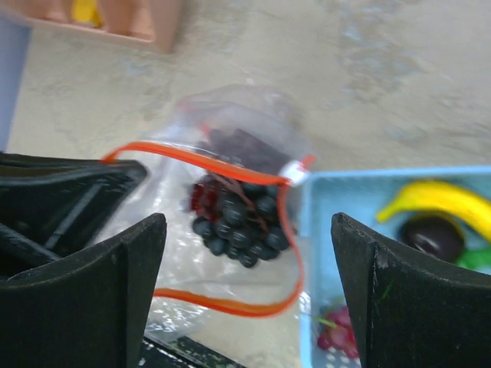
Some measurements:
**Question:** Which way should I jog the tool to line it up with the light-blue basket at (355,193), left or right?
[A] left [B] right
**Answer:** B

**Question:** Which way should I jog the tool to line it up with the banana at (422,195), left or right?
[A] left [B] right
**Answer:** B

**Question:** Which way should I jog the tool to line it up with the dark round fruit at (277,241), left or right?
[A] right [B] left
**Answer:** A

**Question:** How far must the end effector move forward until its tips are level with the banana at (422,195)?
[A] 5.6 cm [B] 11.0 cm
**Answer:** B

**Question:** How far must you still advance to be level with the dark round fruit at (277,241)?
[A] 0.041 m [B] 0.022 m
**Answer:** A

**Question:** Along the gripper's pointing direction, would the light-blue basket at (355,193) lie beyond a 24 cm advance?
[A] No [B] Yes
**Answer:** A

